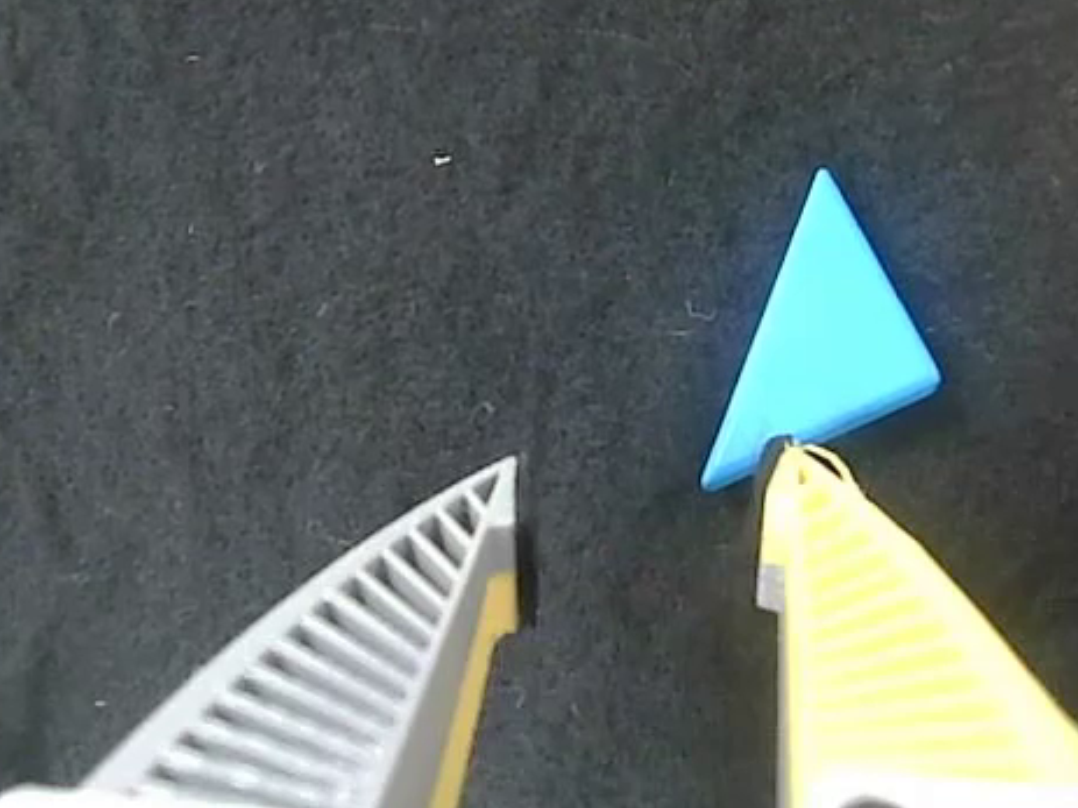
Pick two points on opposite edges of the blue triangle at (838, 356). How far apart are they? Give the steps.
Physical size ≈ 2.4 cm
Endpoints: (758, 326), (932, 392)
Apparent size = √((932 − 758)² + (392 − 326)²) = 186 px
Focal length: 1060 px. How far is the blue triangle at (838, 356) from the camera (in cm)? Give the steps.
Depth = focal length × physical size / apparent size = 1060 × 2.4 / 186 = 13.7 cm
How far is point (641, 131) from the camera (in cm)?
16.1
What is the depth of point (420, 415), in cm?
15.9
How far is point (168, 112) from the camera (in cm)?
18.4
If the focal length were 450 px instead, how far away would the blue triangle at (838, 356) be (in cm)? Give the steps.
Depth = focal length × physical size / apparent size = 450 × 2.4 / 186 = 5.8 cm
